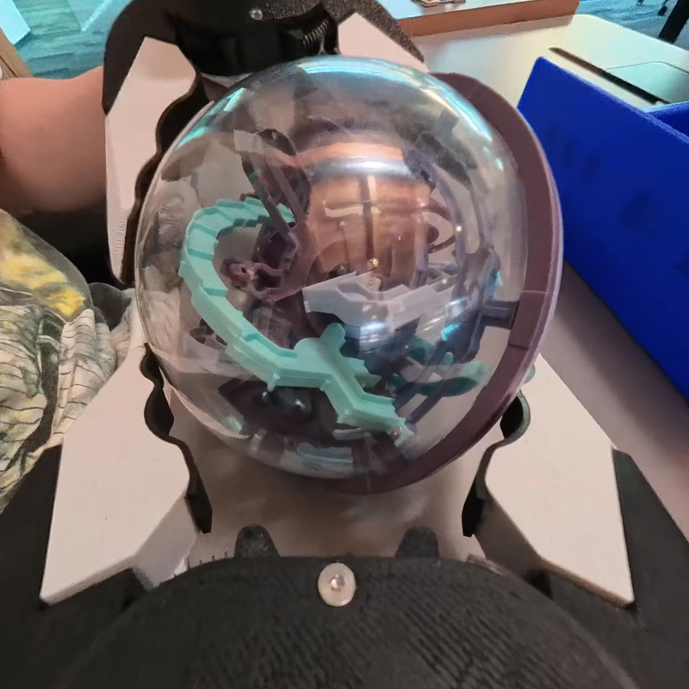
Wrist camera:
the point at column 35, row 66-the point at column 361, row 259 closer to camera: point at column 361, row 259
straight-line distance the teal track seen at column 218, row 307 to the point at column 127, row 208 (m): 0.072
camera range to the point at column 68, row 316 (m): 0.239
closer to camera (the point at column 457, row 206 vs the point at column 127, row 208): point at column 457, row 206
